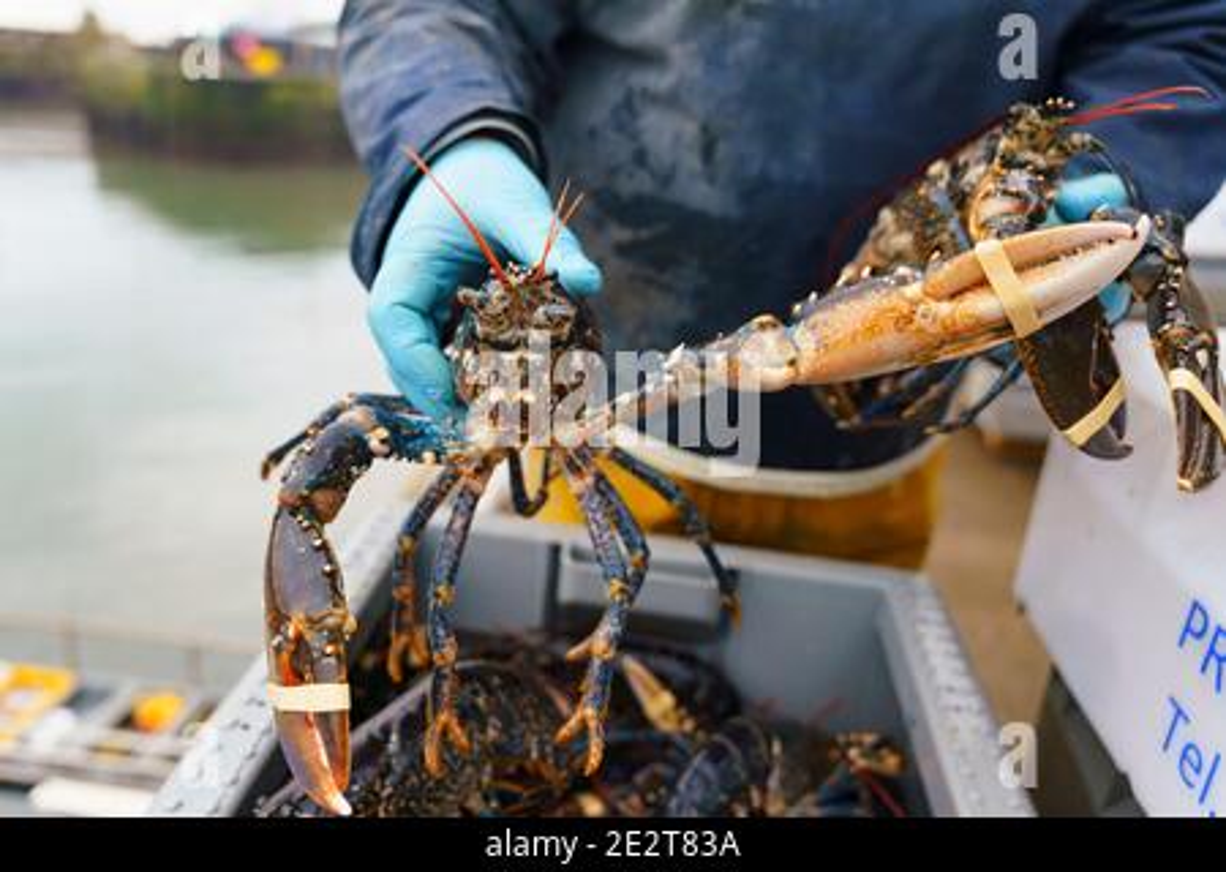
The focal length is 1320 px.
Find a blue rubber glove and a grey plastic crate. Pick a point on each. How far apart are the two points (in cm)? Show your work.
Blue rubber glove: at (459, 260), depth ≈ 64.5 cm
Grey plastic crate: at (766, 655), depth ≈ 80.2 cm
Gap in the image plane ≈ 27.7 cm
Depth gap = 80.2 - 64.5 = 15.7 cm
Distance = √(gap in the image plane² + depth gap²) = √(27.7² + 15.7²) = 31.8 cm
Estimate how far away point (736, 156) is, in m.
0.766
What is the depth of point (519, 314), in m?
0.589
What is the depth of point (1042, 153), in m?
0.629
